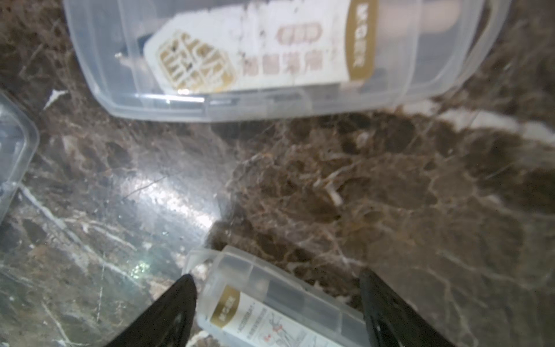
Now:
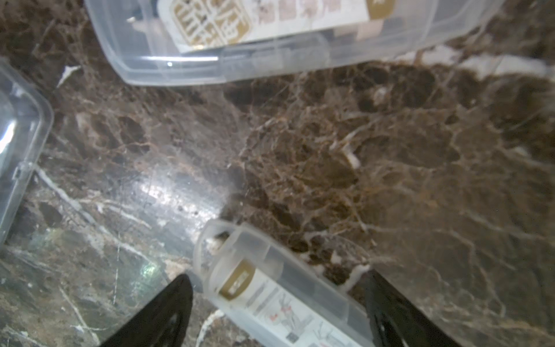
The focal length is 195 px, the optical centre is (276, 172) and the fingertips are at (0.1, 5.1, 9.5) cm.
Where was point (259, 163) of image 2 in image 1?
[245, 195]
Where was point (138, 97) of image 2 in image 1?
[126, 125]
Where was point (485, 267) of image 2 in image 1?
[459, 303]
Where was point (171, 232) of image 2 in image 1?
[156, 255]
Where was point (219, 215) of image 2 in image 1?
[204, 242]
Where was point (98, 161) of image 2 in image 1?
[84, 183]
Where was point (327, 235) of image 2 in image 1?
[310, 266]
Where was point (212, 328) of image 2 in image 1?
out of view
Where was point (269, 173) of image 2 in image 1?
[254, 205]
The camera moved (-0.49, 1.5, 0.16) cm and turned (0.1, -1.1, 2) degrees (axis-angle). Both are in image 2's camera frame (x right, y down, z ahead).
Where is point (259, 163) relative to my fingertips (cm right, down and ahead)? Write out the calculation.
In image 1: (245, 195)
Lens distortion: small
Without the rotation = (245, 195) rotated by (-0.1, 1.1, -2) degrees = (250, 196)
Disparity in y = 196 − 163 = 33 px
Pixels from centre = 196 − 172 = 24 px
Depth = (focal length × move down − pixels from centre × move ahead) / disparity = (195 × 1.5 − 24 × 0.16) / 33 = (292.5 − 3.84) / 33 = 288.66 / 33 = 8.7 cm
Right of the camera = (x − centre x) × depth / focal length = (259 − 276) × 8.7 / 195 = -0.8 cm
Down from the camera = (y − centre y) × depth / focal length = (163 − 172) × 8.7 / 195 = -0.4 cm
From the fingertips = (right, down, depth) − fingertips = (-0.8, -0.4, 8.7) − (0.1, 5.1, 9.5) = (-0.9, -5.5, -0.8) cm
Between the fingers? no
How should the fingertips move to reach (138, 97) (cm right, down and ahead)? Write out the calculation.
In image 1: (126, 125)
Lens distortion: small
Without the rotation = (126, 125) rotated by (-0.1, 1.1, -2) degrees = (130, 131)
Disparity in y = 131 − 97 = 34 px
Pixels from centre = 131 − 172 = -41 px
Depth = (focal length × move down − pixels from centre × move ahead) / disparity = (195 × 1.5 − (-41) × 0.16) / 34 = (292.5 − (-6.56)) / 34 = 299.06 / 34 = 8.8 cm
Right of the camera ≈ -6.2 cm
Down from the camera ≈ -3.1 cm
From the fingertips = (right, down, depth) − fingertips = (-6.2, -3.1, 8.8) − (0.1, 5.1, 9.5) = (-6.3, -8.2, -0.7) cm
Between the fingers? no
